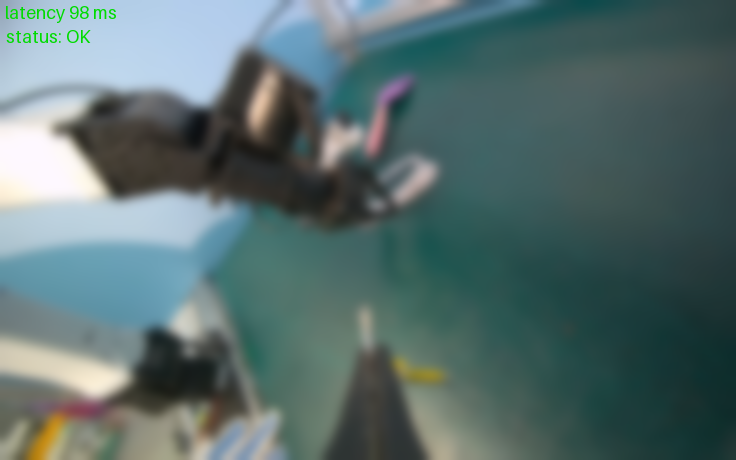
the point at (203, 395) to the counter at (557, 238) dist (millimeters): 525
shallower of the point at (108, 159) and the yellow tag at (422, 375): point at (108, 159)
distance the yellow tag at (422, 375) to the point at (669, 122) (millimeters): 332
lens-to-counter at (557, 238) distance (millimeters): 255
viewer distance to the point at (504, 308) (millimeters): 254
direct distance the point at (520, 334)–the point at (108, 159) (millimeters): 354
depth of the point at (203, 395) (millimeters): 399
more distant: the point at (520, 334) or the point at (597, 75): point at (597, 75)
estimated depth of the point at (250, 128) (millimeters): 214
